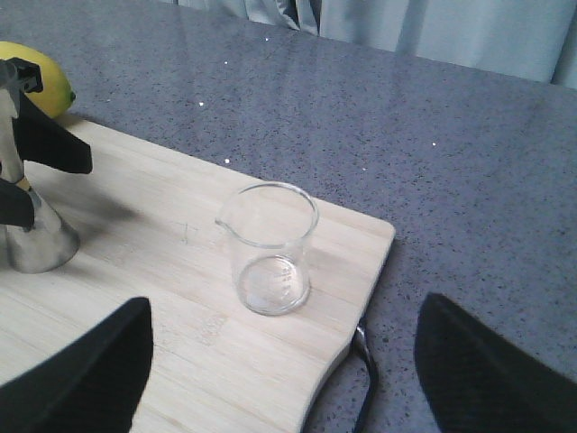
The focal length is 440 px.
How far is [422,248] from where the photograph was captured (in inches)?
12.53

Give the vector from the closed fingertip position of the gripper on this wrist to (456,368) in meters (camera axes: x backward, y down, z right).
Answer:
(0.023, 0.002, 0.034)

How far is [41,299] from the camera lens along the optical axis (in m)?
0.252

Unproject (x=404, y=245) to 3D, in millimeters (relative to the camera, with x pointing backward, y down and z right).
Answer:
(-319, 28, 81)

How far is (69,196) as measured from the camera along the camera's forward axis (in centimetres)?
31.8

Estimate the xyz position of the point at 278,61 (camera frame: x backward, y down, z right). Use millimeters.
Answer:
(-540, -177, -17)

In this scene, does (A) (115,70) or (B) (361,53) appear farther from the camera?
(B) (361,53)

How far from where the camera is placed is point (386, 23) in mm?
578

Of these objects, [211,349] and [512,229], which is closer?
[211,349]

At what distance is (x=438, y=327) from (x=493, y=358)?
0.064 ft

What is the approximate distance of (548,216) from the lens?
35.0 centimetres

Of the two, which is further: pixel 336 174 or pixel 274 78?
pixel 274 78

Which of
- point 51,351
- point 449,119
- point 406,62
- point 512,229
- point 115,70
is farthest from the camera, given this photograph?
point 406,62

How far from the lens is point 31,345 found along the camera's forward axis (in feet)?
0.758

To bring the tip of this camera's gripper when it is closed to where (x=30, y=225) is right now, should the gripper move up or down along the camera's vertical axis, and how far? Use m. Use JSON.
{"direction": "up", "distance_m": 0.021}

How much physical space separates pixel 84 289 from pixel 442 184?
0.922 feet

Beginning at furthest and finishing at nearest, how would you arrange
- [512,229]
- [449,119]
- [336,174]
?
[449,119] > [336,174] > [512,229]

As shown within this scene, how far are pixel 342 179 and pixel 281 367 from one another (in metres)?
0.187

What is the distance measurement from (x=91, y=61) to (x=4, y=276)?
33.4 cm

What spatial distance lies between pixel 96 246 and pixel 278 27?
447 mm

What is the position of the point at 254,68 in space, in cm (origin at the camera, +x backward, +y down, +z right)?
(-52.4, -16.5, -4.4)

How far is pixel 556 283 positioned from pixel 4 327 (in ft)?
1.107

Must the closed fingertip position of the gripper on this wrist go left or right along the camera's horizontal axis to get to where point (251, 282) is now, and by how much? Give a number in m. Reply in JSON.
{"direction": "left", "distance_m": 0.023}

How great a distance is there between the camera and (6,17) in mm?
606

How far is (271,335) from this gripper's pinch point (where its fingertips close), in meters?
0.130

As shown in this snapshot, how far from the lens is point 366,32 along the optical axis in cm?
59.0

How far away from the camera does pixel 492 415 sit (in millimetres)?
81
